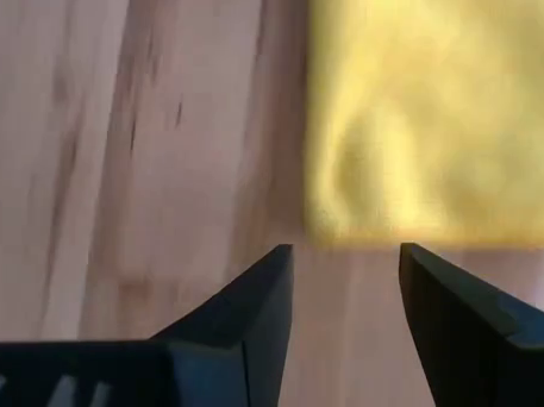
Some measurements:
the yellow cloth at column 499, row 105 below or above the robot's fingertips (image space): above
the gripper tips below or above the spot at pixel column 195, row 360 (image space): above
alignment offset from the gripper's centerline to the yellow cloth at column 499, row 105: right by 2.5 inches, up by 1.4 inches
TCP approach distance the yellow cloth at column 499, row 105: 2.3 inches
